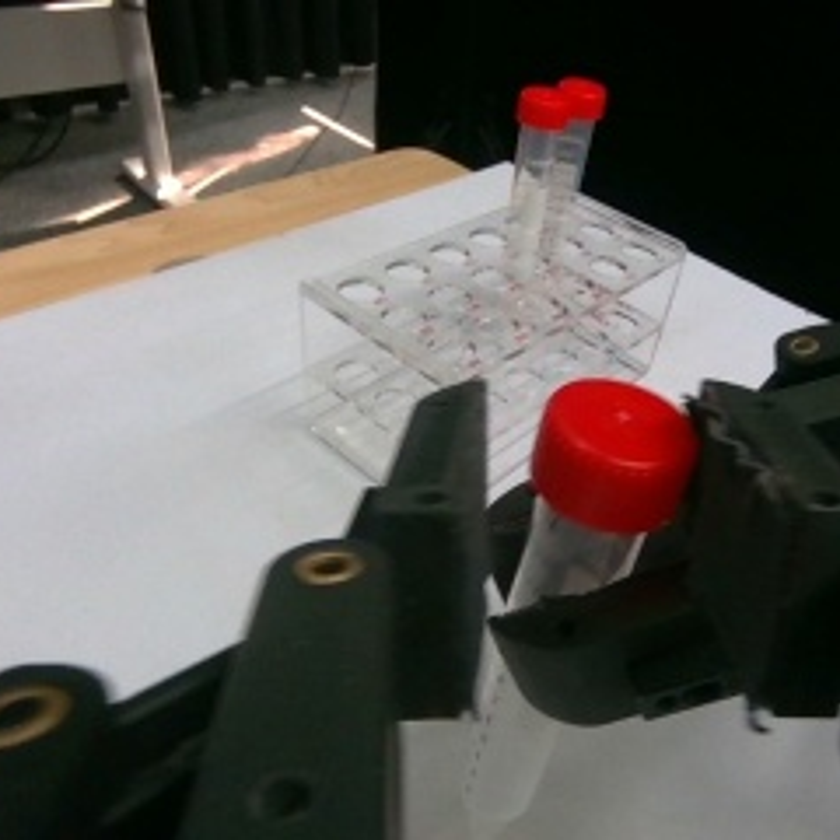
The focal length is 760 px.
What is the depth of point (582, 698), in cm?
11.1
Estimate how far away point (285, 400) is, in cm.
33.8
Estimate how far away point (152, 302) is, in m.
0.38
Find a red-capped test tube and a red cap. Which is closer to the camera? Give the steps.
Red-capped test tube: pixel (540, 99), depth ≈ 30.6 cm
Red cap: pixel (617, 442), depth ≈ 9.8 cm
Comparison: 9.8 < 30.6
Answer: red cap
